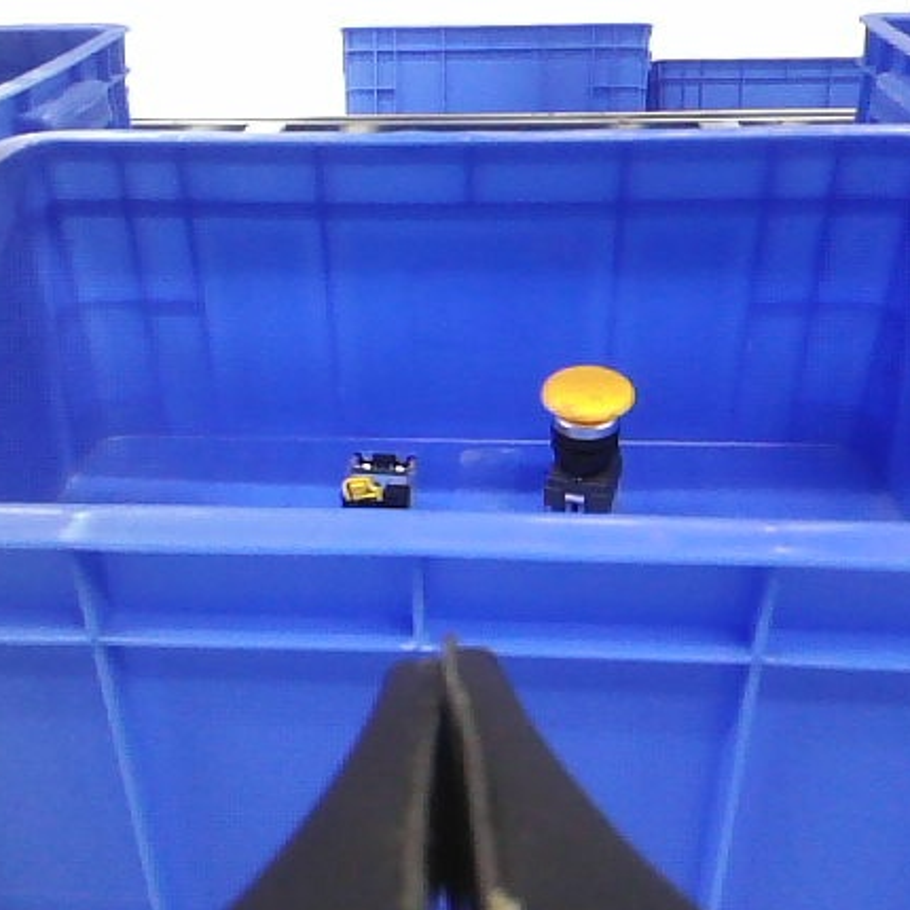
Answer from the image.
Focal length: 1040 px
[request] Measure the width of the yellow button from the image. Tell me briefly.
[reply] I'd say 4 cm.
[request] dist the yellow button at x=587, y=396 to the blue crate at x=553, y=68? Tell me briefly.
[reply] My estimate is 117 cm.
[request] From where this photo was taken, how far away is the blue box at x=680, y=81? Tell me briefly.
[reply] Around 178 cm.
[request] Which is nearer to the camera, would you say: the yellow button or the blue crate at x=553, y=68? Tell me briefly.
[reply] The yellow button, it seems.
